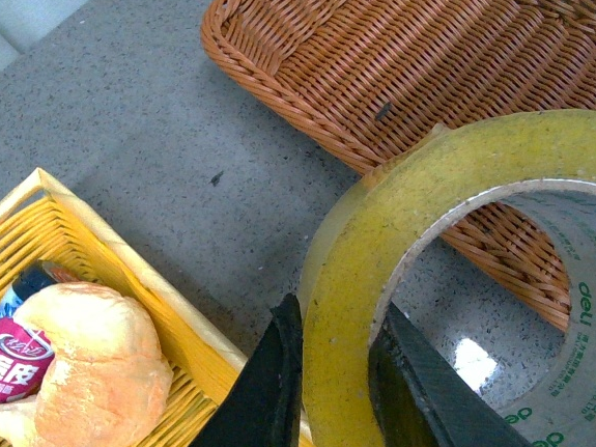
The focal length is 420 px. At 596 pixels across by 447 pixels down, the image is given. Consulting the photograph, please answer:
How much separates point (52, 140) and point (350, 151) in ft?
0.78

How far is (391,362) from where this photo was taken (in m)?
0.08

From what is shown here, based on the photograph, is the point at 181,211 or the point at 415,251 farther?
the point at 181,211

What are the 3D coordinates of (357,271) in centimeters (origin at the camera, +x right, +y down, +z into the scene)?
(1.2, 1.0, 8.5)

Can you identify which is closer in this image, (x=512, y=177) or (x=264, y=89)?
(x=512, y=177)

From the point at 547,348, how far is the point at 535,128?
207 mm

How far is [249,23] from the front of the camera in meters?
0.28

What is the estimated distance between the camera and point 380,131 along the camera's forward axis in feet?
0.93

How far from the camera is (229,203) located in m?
0.29

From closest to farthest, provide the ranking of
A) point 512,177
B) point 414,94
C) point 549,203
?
point 512,177, point 549,203, point 414,94

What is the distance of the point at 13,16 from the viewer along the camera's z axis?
1.078ft

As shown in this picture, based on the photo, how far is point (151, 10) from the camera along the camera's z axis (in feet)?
1.15

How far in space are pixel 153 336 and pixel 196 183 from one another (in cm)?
12.0

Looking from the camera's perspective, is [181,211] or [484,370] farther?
[181,211]

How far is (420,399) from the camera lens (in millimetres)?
68

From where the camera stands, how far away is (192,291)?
0.875 ft

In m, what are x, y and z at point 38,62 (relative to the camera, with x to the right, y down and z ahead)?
(-0.214, -0.132, 0.340)

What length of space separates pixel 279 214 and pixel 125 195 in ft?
0.37

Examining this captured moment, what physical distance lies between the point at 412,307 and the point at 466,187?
0.602 ft

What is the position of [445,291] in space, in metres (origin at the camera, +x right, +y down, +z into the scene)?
(0.092, 0.043, 0.257)

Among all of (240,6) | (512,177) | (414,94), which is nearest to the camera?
(512,177)

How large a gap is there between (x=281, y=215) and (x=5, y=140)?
226 mm

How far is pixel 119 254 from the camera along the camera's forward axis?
0.21 meters
